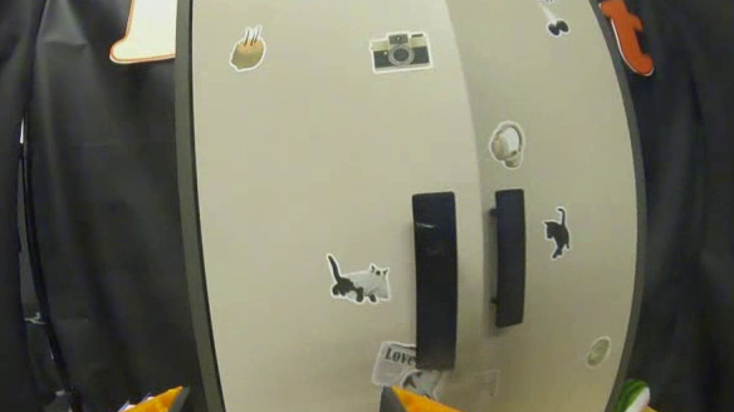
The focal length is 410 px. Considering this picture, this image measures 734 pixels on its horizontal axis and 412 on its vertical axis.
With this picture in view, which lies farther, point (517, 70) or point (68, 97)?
point (68, 97)

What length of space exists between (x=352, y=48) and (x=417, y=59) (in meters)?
0.055

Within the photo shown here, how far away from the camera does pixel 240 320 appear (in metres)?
0.339

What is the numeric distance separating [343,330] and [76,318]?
606 mm

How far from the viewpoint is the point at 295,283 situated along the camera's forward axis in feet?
1.088

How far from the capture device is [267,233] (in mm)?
335

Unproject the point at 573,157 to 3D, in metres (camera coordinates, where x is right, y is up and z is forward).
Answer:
(0.217, 0.057, 0.377)

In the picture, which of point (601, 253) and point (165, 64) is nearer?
point (601, 253)

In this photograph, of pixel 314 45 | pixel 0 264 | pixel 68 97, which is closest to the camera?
pixel 314 45

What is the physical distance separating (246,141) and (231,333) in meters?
0.201

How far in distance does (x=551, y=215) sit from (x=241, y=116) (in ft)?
1.026

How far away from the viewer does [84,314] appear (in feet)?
1.970

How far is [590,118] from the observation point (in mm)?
380

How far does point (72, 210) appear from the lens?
1.982 ft

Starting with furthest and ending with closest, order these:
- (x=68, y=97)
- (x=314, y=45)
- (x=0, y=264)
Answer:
(x=68, y=97), (x=0, y=264), (x=314, y=45)

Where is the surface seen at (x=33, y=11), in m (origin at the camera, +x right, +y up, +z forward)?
(-0.665, 0.489, 0.529)

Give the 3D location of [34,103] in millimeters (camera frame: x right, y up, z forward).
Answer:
(-633, 243, 563)

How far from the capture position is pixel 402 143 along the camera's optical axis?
301 mm

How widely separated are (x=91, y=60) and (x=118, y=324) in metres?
0.612

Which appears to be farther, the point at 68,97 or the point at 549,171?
the point at 68,97

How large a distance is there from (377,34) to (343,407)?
1.219 feet

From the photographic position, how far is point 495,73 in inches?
14.51

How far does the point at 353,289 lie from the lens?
1.047ft
